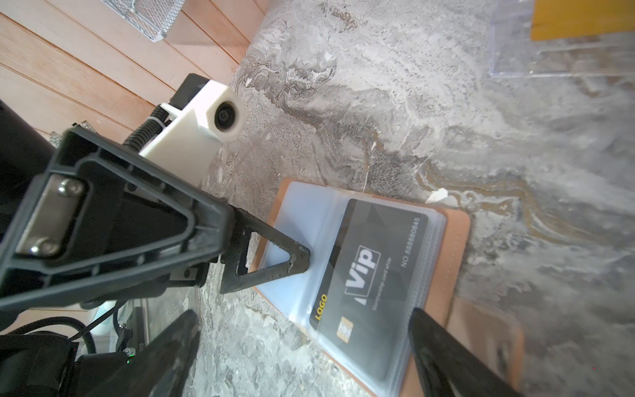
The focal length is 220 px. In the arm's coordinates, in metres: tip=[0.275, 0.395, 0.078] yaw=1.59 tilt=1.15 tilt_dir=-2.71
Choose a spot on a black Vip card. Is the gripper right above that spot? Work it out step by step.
Black Vip card: pixel (367, 275)
Spot straight below the gripper: (360, 324)
Gap right in the image: about 0.008 m
Gap up in the image: about 0.024 m
Image right, in the arm's axes = (cos(yaw), sin(yaw)) = (cos(1.59), sin(1.59)) = (-0.019, 1.000)
Image up, in the arm's axes = (-sin(yaw), cos(yaw)) = (-1.000, -0.019)
Move = gap right * image right + gap up * image up = 0.008 * (-0.019, 1.000) + 0.024 * (-1.000, -0.019) = (-0.024, 0.008) m
Target = tip + move = (0.275, 0.395) + (-0.024, 0.008) = (0.251, 0.403) m
Length of the move = sqrt((-0.024)^2 + 0.008^2) = 0.025 m
Lined up (within 0.02 m)? 0.025 >= 0.02, so no
